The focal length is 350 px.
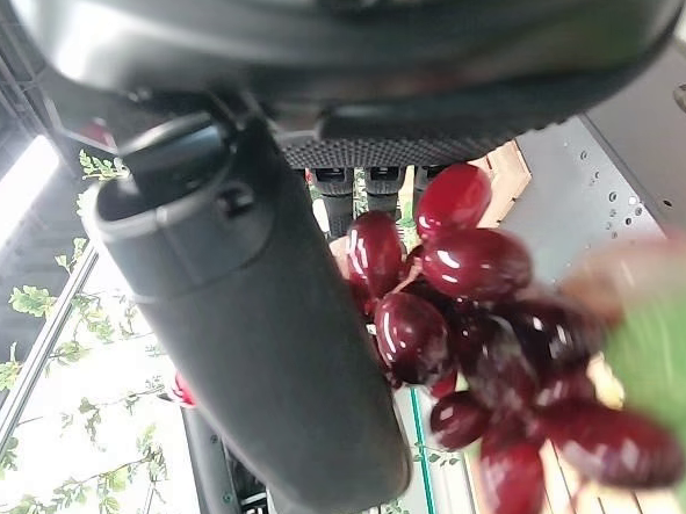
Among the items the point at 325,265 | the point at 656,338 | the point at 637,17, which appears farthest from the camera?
the point at 656,338

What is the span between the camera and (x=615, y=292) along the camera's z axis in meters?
0.097

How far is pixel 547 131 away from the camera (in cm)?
59.4

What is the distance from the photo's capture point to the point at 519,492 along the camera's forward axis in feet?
0.269

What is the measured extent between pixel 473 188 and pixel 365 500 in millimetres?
90

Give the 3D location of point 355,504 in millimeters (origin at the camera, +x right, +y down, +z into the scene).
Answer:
(3, 64, 90)

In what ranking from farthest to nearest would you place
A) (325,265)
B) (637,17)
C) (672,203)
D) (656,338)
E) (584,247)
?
(584,247), (672,203), (656,338), (325,265), (637,17)

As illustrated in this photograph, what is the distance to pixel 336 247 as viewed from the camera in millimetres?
138

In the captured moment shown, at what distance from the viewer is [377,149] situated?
0.086 metres

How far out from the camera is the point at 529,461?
84 millimetres

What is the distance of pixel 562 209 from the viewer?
1.827 feet

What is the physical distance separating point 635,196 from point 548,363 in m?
0.463

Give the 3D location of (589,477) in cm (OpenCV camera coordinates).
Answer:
(5.7, 5.1, 8.0)

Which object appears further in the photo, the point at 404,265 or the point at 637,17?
the point at 404,265

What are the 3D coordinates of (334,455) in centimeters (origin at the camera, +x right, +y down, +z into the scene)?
(-0.2, 4.6, 8.0)

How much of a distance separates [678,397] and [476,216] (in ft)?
0.219

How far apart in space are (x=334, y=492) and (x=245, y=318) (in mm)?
56

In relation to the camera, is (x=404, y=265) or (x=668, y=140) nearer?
(x=404, y=265)

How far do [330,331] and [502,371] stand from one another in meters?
0.052

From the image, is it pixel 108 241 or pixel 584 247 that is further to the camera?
pixel 584 247

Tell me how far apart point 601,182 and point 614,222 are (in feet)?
0.191

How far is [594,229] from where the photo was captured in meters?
0.491

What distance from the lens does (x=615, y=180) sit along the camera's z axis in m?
0.459
